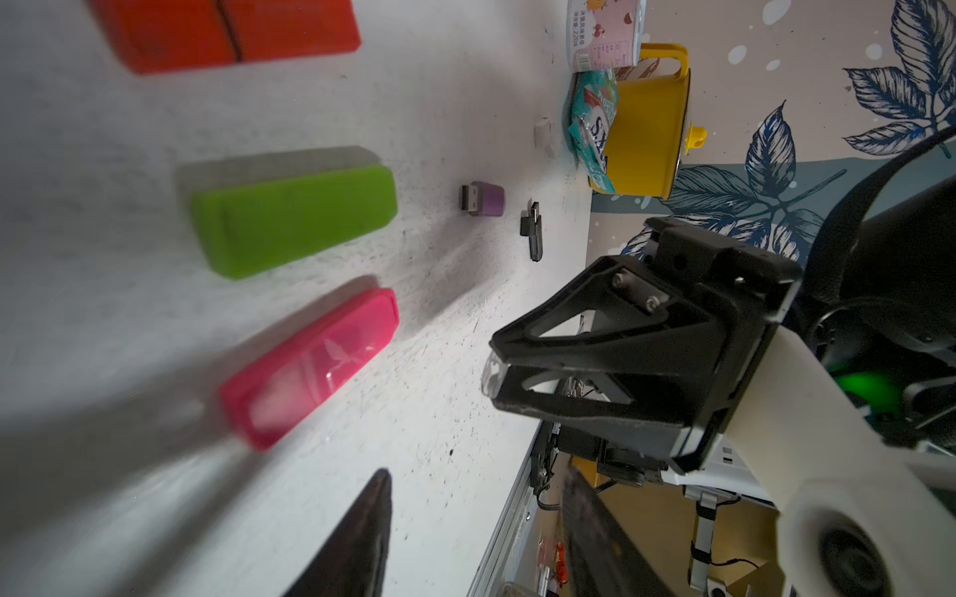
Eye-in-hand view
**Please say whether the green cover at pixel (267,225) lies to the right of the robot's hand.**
Nope.

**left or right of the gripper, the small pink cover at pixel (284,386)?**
left

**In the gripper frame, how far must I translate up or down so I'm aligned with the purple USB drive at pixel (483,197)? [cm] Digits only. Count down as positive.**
-4.9

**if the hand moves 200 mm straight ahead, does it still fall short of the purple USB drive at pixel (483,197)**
Nope.

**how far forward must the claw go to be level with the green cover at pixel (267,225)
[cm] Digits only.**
1.1

